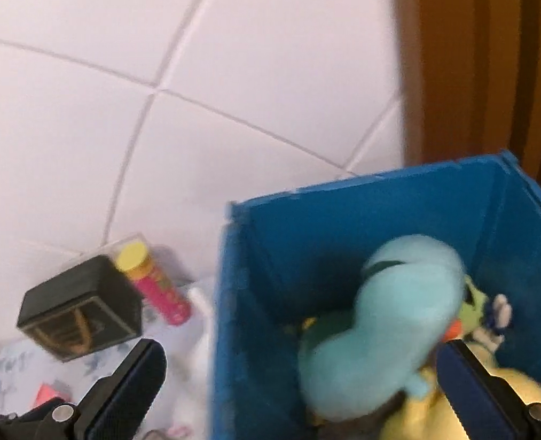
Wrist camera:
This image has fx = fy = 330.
> Depth reading at the spot at [340, 271]? Report lengths in mm.
509 millimetres
> Please tell me the depth of the spot at [375, 56] as seen from the camera. Report lengths in mm.
546 millimetres
> which of the spot at [146, 293] and the spot at [85, 56] does the camera see from farther away
the spot at [146, 293]
